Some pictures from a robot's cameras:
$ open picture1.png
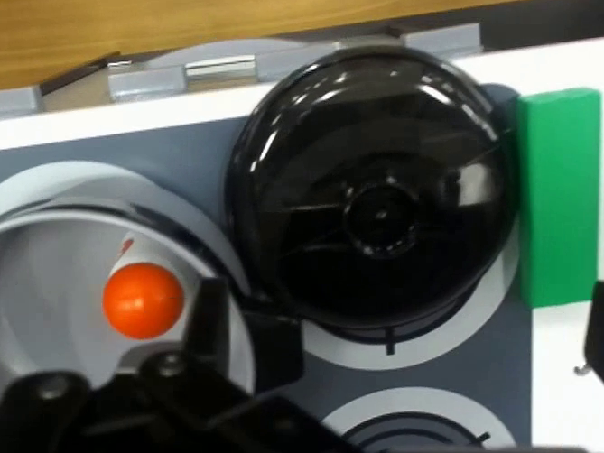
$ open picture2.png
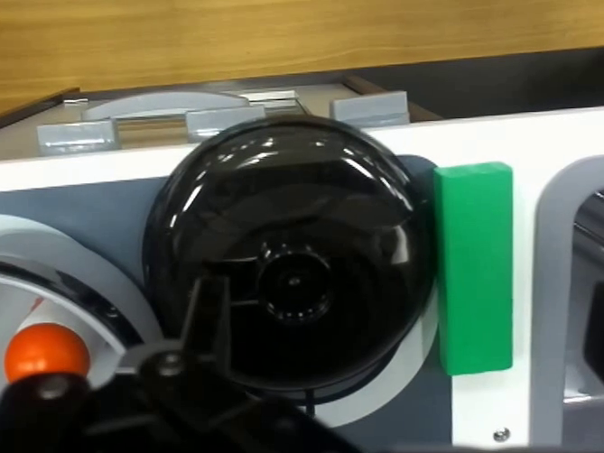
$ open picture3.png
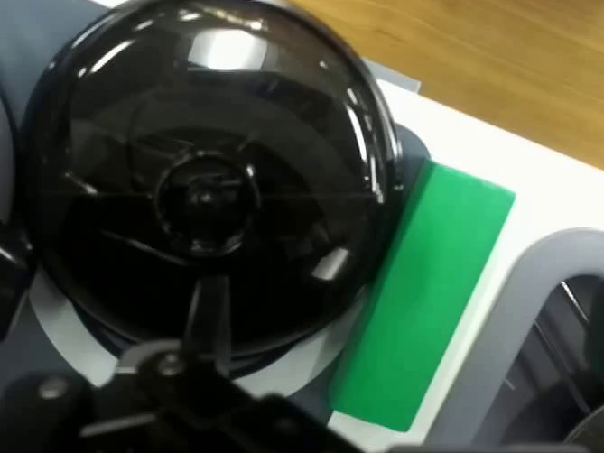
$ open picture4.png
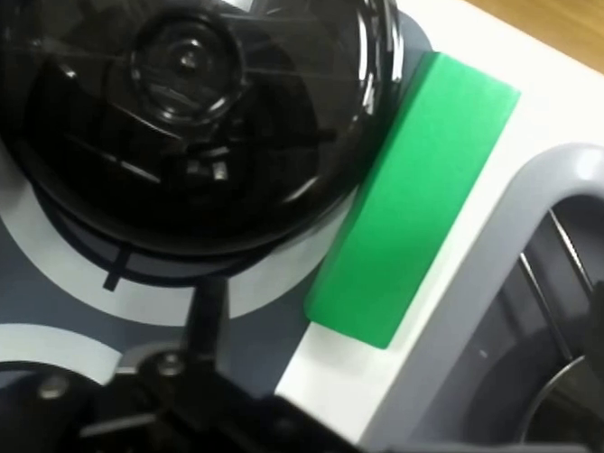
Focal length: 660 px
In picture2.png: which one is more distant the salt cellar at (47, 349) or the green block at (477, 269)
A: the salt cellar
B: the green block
B
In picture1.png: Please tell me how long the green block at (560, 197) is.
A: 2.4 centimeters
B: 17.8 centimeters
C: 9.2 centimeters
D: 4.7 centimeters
C
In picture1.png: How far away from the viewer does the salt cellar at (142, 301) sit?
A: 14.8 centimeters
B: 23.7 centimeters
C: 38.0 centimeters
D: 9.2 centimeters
B
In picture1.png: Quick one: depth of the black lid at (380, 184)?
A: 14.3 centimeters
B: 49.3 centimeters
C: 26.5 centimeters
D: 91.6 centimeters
C
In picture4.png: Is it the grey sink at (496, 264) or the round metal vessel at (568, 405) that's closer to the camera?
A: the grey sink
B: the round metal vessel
A
